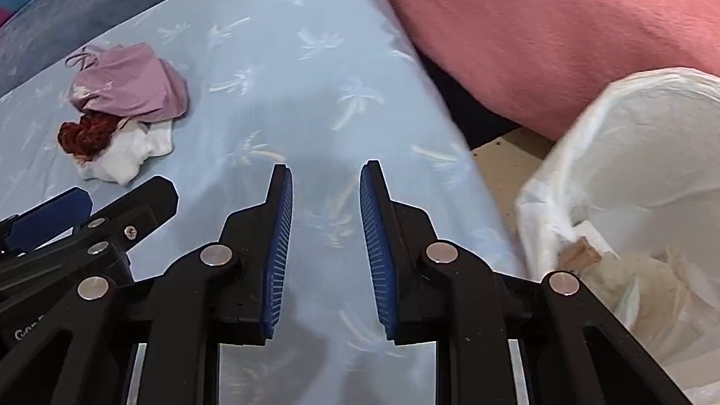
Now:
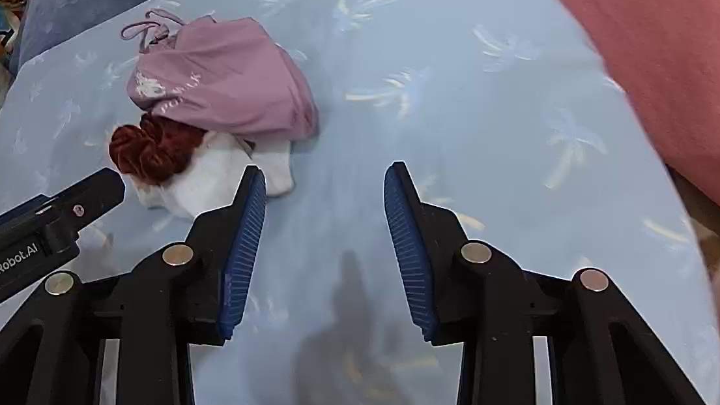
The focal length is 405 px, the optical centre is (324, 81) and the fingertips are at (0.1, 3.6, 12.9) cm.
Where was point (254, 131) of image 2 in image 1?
[142, 113]
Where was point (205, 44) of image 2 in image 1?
[115, 61]
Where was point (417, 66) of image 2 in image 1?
[257, 63]
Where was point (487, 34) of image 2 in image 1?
[307, 34]
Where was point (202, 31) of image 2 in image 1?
[113, 53]
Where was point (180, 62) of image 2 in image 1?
[99, 74]
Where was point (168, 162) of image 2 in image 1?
[94, 140]
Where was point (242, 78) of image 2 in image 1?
[137, 81]
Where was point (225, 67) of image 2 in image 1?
[127, 75]
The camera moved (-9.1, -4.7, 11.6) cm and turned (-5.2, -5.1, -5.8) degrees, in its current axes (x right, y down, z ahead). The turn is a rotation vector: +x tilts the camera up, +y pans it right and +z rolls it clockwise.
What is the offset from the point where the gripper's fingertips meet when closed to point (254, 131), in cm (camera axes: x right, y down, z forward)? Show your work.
In image 1: (142, 113)
Lens distortion: small
Corrected for the turn = (142, 113) rotated by (5.2, 5.1, 5.8) degrees = (184, 60)
Disparity in y = 60 - 131 = -71 px
Pixels from centre = 60 - 81 = -21 px
Depth = (focal length · move down - pixels from centre · move ahead) / disparity = (405 · (-4.7) - (-21) · 11.6) / (-71) = (-1903.5 - (-243.6)) / (-71) = -1659.9 / (-71) = 23.4 cm
Right of the camera = (x - centre x) · depth / focal length = (254 - 324) · 23.4 / 405 = -4.0 cm
Down from the camera = (y - centre y) · depth / focal length = (131 - 81) · 23.4 / 405 = 2.9 cm
From the fingertips = (right, down, depth) - fingertips = (-4.0, 2.9, 23.4) - (0.1, 3.6, 12.9) = (-4.1, -0.7, 10.5) cm
Would closing now pinch that exact spot? no
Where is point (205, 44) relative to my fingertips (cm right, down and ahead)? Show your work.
In image 1: (115, 61)
Lens distortion: too large to triangulate
Estimated depth ≈ 25.9 cm
Right of the camera ≈ -7.8 cm
Down from the camera ≈ -2.5 cm
From the fingertips = (right, down, depth) - fingertips = (-7.8, -2.5, 25.9) - (0.1, 3.6, 12.9) = (-7.9, -6.1, 13.0) cm
Would closing now pinch that exact spot? no
